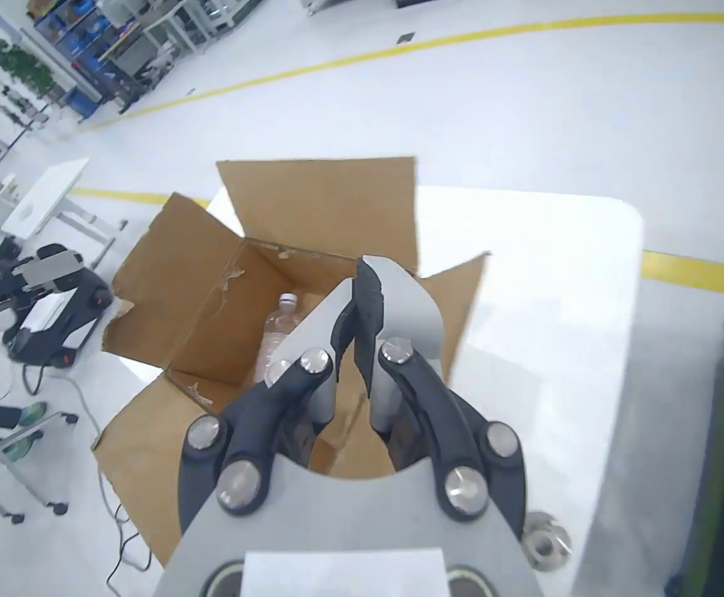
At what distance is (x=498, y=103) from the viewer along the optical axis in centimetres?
140.7

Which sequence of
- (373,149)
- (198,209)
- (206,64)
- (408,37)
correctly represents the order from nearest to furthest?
(198,209) < (373,149) < (408,37) < (206,64)

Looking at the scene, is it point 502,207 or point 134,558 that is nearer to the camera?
point 502,207

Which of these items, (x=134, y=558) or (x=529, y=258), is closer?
(x=529, y=258)

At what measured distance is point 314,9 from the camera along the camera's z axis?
2806mm

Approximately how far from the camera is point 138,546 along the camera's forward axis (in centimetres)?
120.5

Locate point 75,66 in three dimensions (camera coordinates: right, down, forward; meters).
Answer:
(-4.176, -3.348, 3.782)

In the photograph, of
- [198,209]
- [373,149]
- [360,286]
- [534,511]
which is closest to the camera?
[360,286]

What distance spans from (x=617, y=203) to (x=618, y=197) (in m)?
0.844

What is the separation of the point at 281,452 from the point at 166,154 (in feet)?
11.268

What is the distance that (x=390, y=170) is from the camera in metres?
0.269

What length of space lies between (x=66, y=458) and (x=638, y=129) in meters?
3.200

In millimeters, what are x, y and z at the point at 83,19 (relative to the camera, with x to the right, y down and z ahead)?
(-3899, -3864, 3495)

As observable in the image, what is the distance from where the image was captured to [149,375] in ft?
2.195

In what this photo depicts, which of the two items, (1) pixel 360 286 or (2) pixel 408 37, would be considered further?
(2) pixel 408 37

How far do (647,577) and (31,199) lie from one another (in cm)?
314.8

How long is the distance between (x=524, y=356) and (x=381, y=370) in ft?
1.236

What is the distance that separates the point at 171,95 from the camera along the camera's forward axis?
338.4cm

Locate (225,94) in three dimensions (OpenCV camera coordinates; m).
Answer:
(-1.325, -1.963, 2.723)

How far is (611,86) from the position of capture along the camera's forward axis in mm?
1197

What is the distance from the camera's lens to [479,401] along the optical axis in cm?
39.7

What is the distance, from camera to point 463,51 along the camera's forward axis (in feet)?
5.474

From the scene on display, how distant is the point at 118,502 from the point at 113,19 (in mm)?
5555
